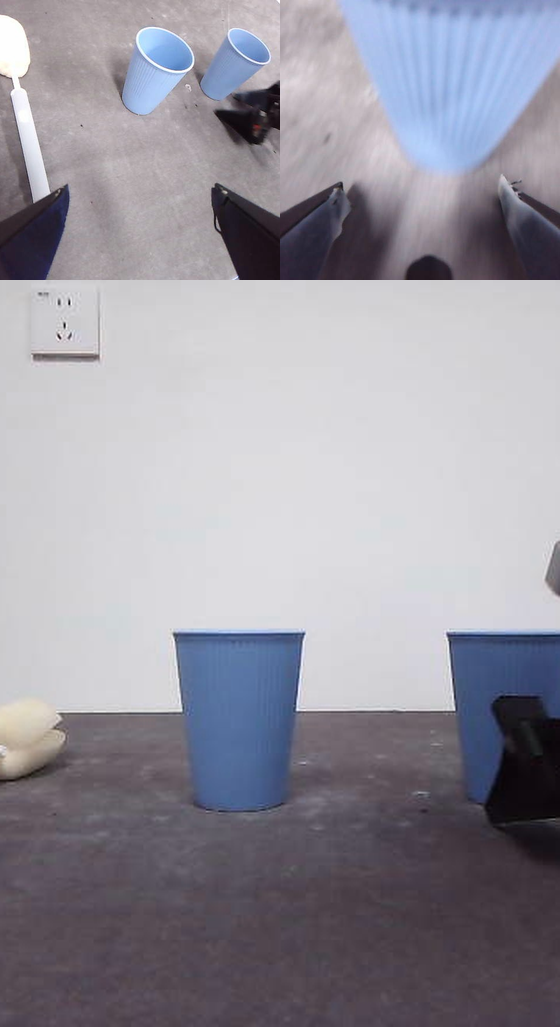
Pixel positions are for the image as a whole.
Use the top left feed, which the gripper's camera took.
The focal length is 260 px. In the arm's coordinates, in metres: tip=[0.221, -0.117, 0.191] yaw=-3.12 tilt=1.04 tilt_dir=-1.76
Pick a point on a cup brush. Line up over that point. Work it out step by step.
Cup brush: at (23, 117)
Where the gripper would land: (81, 267)
Error right in the picture ~ -0.093 m
Error up in the picture ~ 0.151 m
Picture right, in the arm's axes = (cos(yaw), sin(yaw)) = (cos(-3.12), sin(-3.12)) = (-1.000, -0.022)
Picture up, in the arm's axes = (-sin(yaw), cos(yaw)) = (0.022, -1.000)
Move = error right * picture right + error up * picture up = -0.093 * (-1.000, -0.022) + 0.151 * (0.022, -1.000) = (0.096, -0.149) m
Target = tip + move = (0.221, -0.117) + (0.096, -0.149) = (0.317, -0.266) m
Length of the move = sqrt(0.096**2 + (-0.149)**2) = 0.177 m
Lined up before the move (within 0.02 m)? 0.177 >= 0.02, so no
